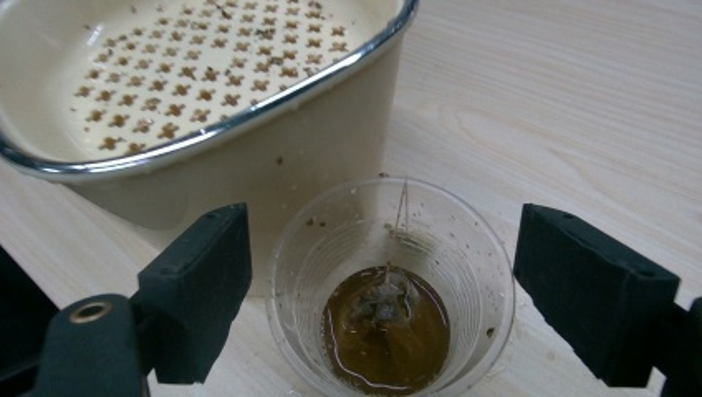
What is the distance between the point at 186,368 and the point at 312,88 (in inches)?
2.74

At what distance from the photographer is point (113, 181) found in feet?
0.302

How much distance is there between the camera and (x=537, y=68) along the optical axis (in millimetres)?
293

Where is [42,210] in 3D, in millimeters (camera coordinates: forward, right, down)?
(237, -204, 9)

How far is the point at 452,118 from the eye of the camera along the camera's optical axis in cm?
26.6

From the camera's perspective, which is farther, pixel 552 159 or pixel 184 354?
pixel 552 159

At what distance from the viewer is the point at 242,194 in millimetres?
115

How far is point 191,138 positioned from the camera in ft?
0.287

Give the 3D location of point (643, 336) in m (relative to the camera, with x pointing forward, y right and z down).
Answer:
(0.064, 0.053, 0.025)

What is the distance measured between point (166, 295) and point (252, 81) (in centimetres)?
9.9

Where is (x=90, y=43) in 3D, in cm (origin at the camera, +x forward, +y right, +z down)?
(15.9, -11.6, -6.9)

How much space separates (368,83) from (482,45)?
0.249m

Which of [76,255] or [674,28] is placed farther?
[674,28]

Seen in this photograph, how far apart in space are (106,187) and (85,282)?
152 mm

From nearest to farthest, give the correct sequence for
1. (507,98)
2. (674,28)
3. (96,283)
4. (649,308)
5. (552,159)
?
(649,308)
(96,283)
(552,159)
(507,98)
(674,28)

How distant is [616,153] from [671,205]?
0.045 meters

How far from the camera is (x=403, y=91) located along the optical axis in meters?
0.285

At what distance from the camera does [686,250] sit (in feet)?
0.655

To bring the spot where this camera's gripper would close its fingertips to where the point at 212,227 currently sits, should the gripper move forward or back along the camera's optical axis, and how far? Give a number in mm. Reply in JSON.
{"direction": "back", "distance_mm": 33}

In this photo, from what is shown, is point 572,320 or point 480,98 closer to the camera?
point 572,320

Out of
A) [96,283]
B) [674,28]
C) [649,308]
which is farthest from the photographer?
[674,28]

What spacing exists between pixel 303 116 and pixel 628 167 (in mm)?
234

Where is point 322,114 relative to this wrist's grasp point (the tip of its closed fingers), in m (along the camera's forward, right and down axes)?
(-0.005, -0.017, -0.031)

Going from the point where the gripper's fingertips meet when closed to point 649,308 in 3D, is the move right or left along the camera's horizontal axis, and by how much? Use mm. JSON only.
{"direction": "right", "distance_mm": 44}

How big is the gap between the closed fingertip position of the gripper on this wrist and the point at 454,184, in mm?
135

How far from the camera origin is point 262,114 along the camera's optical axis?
90 mm

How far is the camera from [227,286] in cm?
8.0
